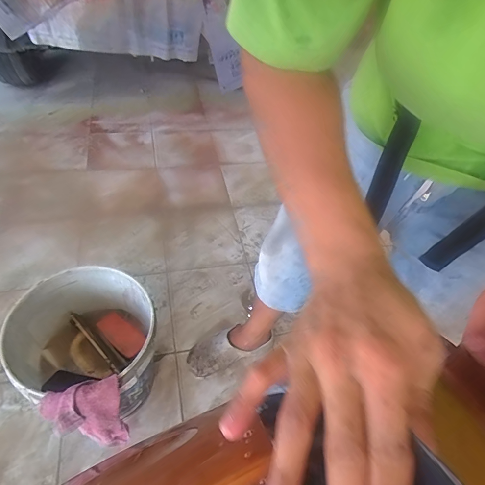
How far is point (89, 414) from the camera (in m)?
0.700
